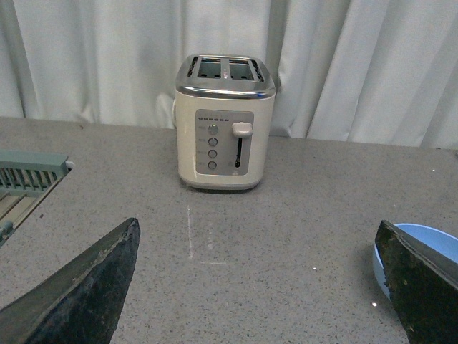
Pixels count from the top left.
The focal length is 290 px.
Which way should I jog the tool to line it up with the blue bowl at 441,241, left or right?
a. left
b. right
b. right
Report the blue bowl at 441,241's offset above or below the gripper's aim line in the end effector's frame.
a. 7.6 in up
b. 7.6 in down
b. 7.6 in down
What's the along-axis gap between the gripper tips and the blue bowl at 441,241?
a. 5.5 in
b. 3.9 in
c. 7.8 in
c. 7.8 in
